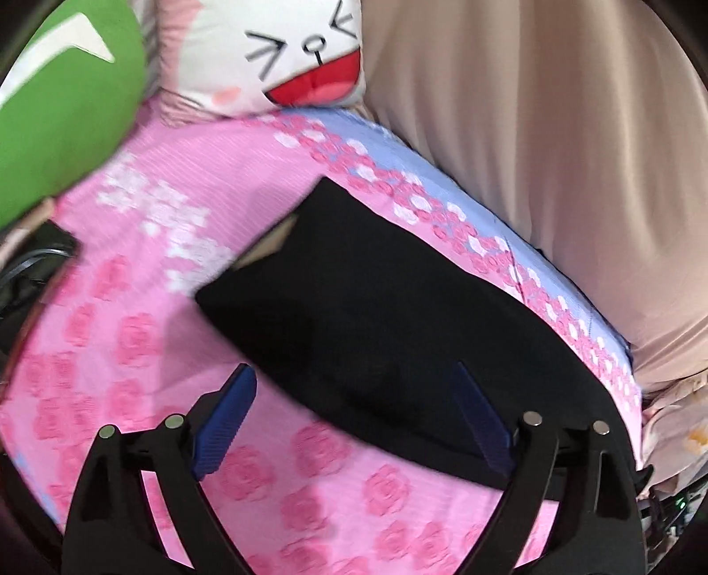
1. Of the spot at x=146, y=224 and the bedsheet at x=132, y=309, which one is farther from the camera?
The spot at x=146, y=224.
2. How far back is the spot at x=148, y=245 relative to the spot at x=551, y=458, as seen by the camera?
11.9 cm.
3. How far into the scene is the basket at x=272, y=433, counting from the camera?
I can't spot any basket.
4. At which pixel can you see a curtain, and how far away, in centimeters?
x=552, y=155, 31.0 cm
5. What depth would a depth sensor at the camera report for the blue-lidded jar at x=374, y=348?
I can't find the blue-lidded jar in this picture.
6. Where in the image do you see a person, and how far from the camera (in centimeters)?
I can't find the person in this picture.
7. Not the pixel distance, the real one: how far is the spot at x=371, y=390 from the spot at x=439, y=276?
14.0 cm.
